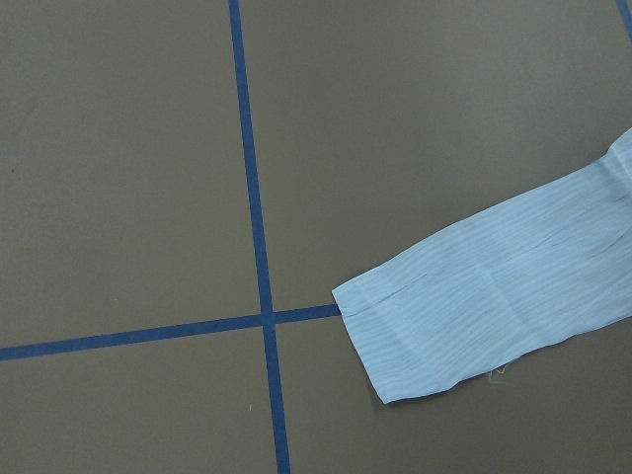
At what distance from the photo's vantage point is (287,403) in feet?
1.20

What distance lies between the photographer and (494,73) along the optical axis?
0.45m

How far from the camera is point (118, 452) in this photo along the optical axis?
351 millimetres

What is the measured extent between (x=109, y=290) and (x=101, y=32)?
0.25 metres

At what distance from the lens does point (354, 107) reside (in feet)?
1.42

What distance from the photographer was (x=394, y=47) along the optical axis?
451 millimetres

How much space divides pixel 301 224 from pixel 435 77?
197 millimetres

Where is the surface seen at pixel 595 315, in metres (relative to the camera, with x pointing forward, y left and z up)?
(0.390, -0.238, -0.064)

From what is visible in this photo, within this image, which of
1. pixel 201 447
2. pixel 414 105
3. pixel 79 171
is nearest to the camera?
pixel 201 447

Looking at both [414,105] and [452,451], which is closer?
[452,451]

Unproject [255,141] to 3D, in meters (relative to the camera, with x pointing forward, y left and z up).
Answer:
(0.420, 0.056, 0.090)

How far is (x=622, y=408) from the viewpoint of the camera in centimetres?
37.2

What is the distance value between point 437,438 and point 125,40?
45.4 cm

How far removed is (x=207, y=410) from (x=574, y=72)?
46.2 cm

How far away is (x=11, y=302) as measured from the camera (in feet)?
1.24

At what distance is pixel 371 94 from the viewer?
1.434 feet

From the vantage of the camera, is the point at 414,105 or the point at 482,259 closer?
the point at 482,259

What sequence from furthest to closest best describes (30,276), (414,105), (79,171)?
(414,105) → (79,171) → (30,276)

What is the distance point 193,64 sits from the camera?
1.438 feet

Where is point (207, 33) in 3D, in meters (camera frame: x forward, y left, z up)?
(0.448, 0.106, 0.202)

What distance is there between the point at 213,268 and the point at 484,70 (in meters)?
0.32

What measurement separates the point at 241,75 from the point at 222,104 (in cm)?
3.5
